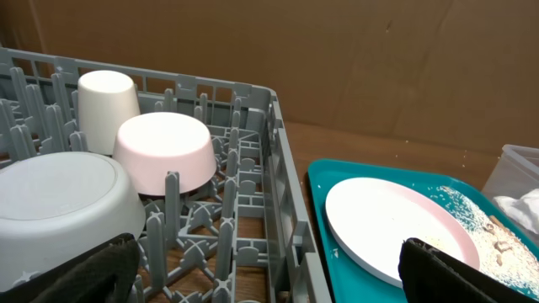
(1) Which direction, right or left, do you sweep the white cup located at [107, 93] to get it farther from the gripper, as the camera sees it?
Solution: Left.
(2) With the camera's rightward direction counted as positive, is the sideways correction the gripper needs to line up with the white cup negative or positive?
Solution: Negative.
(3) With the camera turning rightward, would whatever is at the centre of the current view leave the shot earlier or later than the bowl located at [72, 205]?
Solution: Later.
